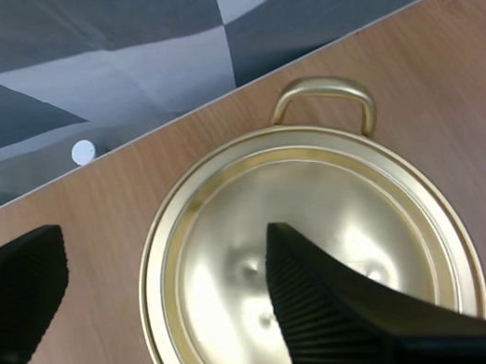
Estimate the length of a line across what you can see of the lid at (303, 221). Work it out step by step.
True size ≈ 16.0 cm
Endpoints: (142, 263), (435, 187)
Apparent size = √((435 - 142)² + (263 - 187)²) = 303 px
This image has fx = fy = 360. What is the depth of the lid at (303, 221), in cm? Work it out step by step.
Depth = focal length × true size / apparent size = 360 × 16.0 / 303 = 19.0 cm
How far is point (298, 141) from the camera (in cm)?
20.1
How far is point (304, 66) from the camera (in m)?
0.28
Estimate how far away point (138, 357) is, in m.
0.26
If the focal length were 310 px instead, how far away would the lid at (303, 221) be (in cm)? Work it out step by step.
Depth = focal length × true size / apparent size = 310 × 16.0 / 303 = 16.4 cm
